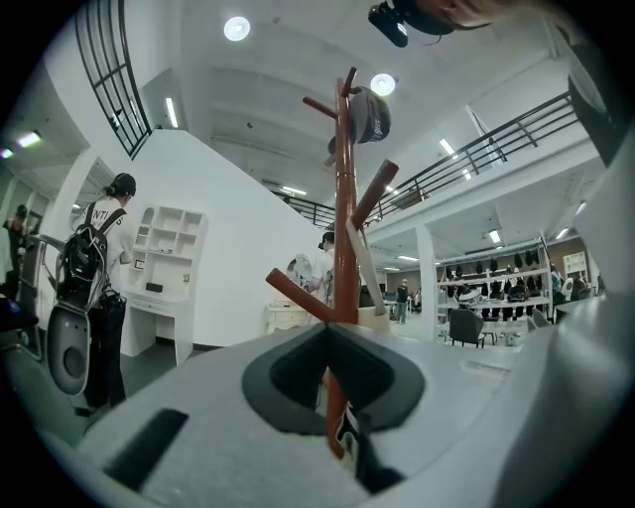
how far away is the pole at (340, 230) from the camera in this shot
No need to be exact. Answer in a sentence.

The distance from the camera to the pole at (340, 230) is 0.2 metres.

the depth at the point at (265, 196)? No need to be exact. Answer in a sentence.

The depth of the point at (265, 196) is 2.3 metres.

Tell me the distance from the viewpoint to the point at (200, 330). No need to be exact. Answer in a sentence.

The camera depth at the point at (200, 330) is 1.6 metres.

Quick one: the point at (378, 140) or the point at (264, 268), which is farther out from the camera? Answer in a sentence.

Checking the point at (264, 268) against the point at (378, 140), the farther from the camera turns out to be the point at (264, 268).

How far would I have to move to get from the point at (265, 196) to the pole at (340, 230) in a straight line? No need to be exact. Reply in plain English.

Straight-line distance, the point at (265, 196) to the pole at (340, 230): 2.5 metres.

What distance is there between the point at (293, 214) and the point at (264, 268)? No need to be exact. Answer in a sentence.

As the crow flies, the point at (293, 214) to the point at (264, 268) is 1.0 metres.

